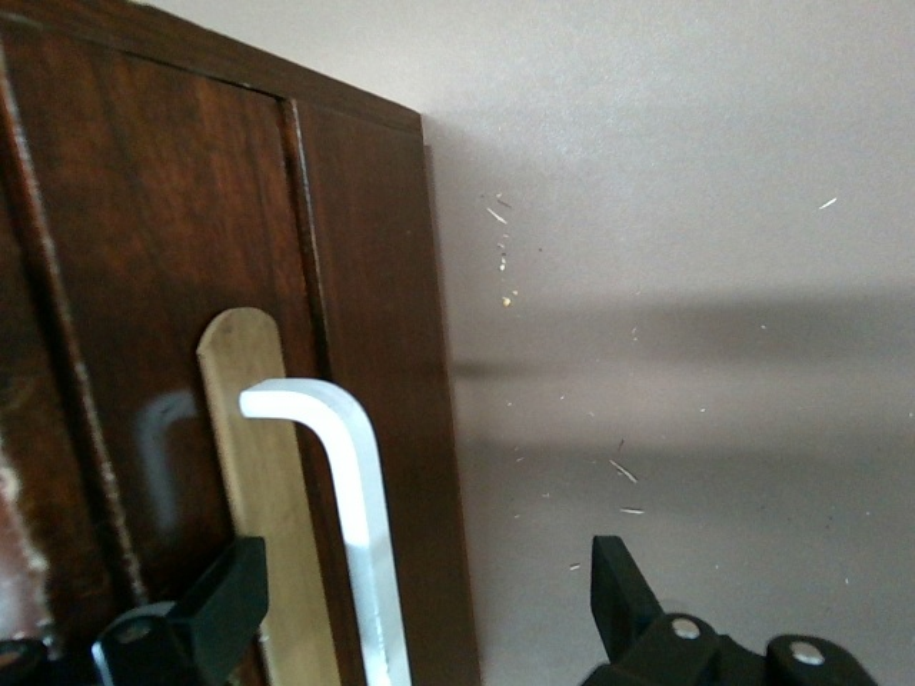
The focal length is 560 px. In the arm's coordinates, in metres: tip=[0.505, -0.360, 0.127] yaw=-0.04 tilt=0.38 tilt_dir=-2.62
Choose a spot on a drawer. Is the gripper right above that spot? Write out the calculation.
Drawer: pixel (173, 285)
Where the gripper would land: (525, 397)
Offset right in the picture: about -0.047 m
Offset up in the picture: about 0.085 m
Picture right, in the arm's axes = (cos(yaw), sin(yaw)) = (cos(-0.04), sin(-0.04)) = (0.999, -0.040)
Picture up, in the arm's axes = (-sin(yaw), cos(yaw)) = (0.040, 0.999)
Move = offset right * picture right + offset up * picture up = -0.047 * (0.999, -0.040) + 0.085 * (0.040, 0.999) = (-0.044, 0.087) m
Goal = tip + move = (0.505, -0.360) + (-0.044, 0.087) = (0.461, -0.273) m
Distance to move = sqrt((-0.044)^2 + 0.087^2) = 0.097 m
Lined up (within 0.02 m)? 0.097 >= 0.02, so no
